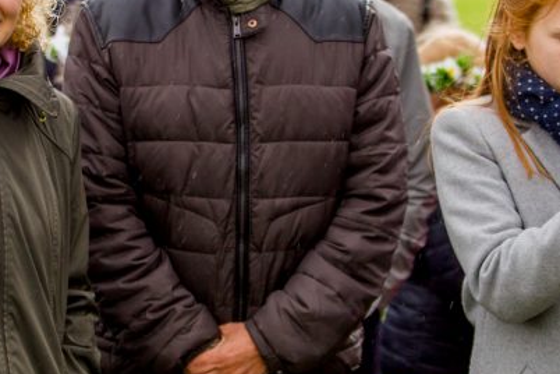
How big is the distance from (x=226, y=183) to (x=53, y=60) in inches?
227

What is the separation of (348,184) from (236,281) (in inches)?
18.8

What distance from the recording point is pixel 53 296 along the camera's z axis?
7441mm

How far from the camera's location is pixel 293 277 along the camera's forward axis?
27.5ft

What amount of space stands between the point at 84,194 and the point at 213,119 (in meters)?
0.66

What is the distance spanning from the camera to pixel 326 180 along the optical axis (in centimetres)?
851

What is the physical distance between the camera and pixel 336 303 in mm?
8275

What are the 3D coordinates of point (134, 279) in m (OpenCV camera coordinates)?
(-0.41, 0.26, 8.22)

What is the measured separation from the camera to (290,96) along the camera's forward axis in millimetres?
8396

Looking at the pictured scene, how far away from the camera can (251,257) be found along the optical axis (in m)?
8.38

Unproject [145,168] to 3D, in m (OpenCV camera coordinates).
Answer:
(-0.39, -0.05, 8.42)

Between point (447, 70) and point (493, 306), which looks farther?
point (447, 70)

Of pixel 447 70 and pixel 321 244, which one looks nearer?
pixel 321 244

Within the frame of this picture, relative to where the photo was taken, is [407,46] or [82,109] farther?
[407,46]

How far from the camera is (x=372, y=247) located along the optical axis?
8464 mm

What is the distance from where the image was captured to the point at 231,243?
330 inches

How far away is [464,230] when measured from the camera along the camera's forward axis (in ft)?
25.1

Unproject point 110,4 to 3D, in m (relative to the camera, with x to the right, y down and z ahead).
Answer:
(-0.50, -0.54, 8.62)

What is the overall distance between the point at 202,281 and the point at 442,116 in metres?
0.90

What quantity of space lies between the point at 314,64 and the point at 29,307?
161 centimetres

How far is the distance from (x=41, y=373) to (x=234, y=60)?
1461 mm
